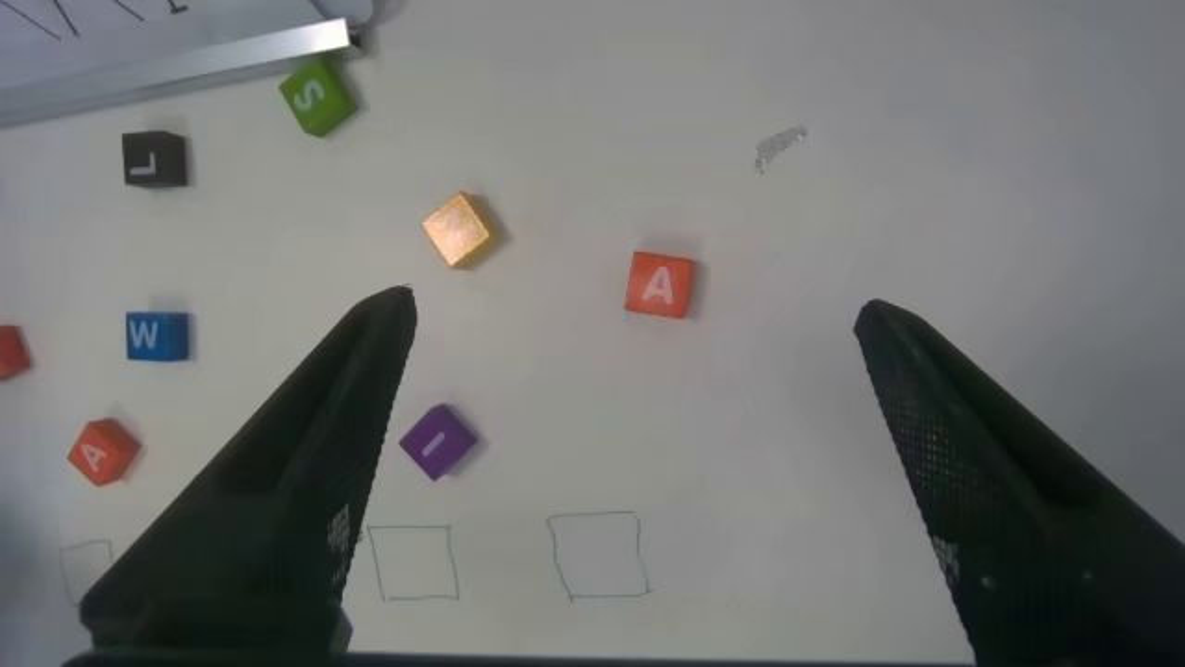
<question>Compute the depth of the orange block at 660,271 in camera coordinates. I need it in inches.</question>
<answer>11.7 in</answer>
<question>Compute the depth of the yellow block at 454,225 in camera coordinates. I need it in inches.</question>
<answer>12.4 in</answer>
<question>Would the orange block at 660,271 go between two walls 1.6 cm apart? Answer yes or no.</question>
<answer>no</answer>
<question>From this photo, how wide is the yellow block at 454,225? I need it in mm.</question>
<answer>29 mm</answer>
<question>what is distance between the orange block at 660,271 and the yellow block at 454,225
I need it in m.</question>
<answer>0.110 m</answer>
